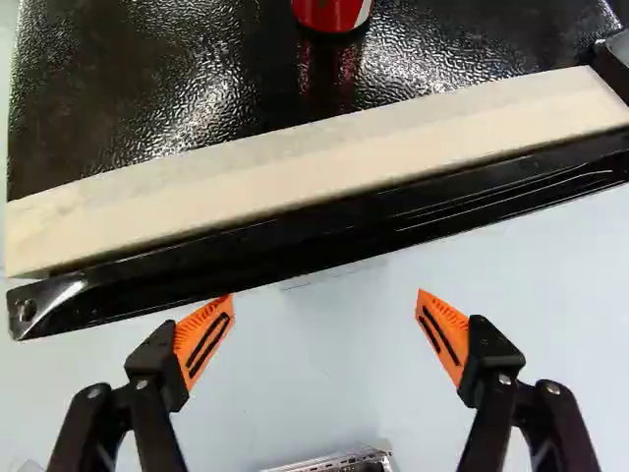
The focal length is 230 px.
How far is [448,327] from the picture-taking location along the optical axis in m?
0.14

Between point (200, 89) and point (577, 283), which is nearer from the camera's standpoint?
point (200, 89)

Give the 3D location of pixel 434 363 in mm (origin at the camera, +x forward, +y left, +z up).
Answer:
(876, -418, -440)

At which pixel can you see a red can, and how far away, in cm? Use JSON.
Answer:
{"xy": [332, 13], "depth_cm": 15.2}

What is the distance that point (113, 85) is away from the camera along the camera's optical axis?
6.09 inches

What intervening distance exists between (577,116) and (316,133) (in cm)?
17.7

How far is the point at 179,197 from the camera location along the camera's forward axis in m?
0.14

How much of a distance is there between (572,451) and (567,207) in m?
1.34

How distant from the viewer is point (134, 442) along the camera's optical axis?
32.15 inches

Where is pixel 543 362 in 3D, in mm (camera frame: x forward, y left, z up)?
(878, -843, -446)

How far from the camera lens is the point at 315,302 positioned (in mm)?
907

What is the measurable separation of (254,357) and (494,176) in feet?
3.06

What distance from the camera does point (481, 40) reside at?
0.533ft

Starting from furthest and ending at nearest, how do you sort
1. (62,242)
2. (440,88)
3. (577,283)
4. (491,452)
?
(577,283)
(440,88)
(62,242)
(491,452)

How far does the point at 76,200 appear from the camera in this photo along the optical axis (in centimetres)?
13.9

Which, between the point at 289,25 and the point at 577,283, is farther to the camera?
the point at 577,283

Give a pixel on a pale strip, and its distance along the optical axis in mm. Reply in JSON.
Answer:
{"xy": [314, 161], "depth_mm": 144}

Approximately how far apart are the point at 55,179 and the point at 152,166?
2.56 inches

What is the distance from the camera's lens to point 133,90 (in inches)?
6.07
